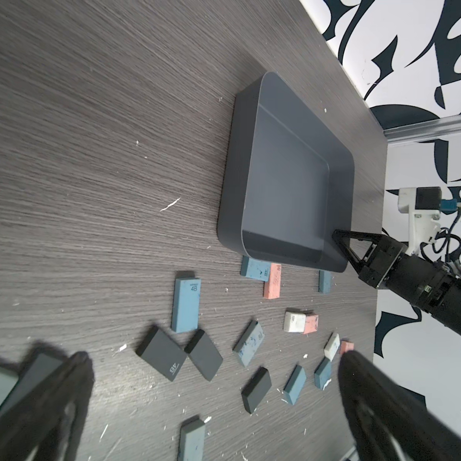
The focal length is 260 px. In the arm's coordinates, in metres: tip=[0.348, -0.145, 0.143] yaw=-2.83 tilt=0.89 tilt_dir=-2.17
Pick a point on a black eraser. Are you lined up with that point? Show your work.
Black eraser: at (165, 357)
Spot straight below the gripper: (88, 301)
Gap right in the picture ≈ 0.060 m
Gap up in the picture ≈ -0.054 m
Picture right, in the arm's axes = (cos(yaw), sin(yaw)) = (cos(-2.83), sin(-2.83)) = (-0.952, -0.307)
Picture up, in the arm's axes = (-sin(yaw), cos(yaw)) = (0.307, -0.952)
Move = gap right · picture right + gap up · picture up = 0.060 · (-0.952, -0.307) + (-0.054) · (0.307, -0.952) = (-0.074, 0.033) m
Goal = tip + move = (0.348, -0.145) + (-0.074, 0.033) = (0.274, -0.112) m
Distance to move = √((-0.074)² + 0.033²) = 0.081 m
Lined up (within 0.02 m)? 0.081 ≥ 0.02, so no
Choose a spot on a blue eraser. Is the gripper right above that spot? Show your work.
Blue eraser: at (186, 305)
Spot straight below the gripper: (88, 301)
Gap right in the picture ≈ 0.082 m
Gap up in the picture ≈ -0.017 m
Picture right, in the arm's axes = (cos(yaw), sin(yaw)) = (cos(-2.83), sin(-2.83)) = (-0.952, -0.307)
Picture up, in the arm's axes = (-sin(yaw), cos(yaw)) = (0.307, -0.952)
Move = gap right · picture right + gap up · picture up = 0.082 · (-0.952, -0.307) + (-0.017) · (0.307, -0.952) = (-0.083, -0.009) m
Goal = tip + move = (0.348, -0.145) + (-0.083, -0.009) = (0.265, -0.154) m
Distance to move = √((-0.083)² + (-0.009)²) = 0.083 m
Lined up (within 0.02 m)? 0.083 ≥ 0.02, so no
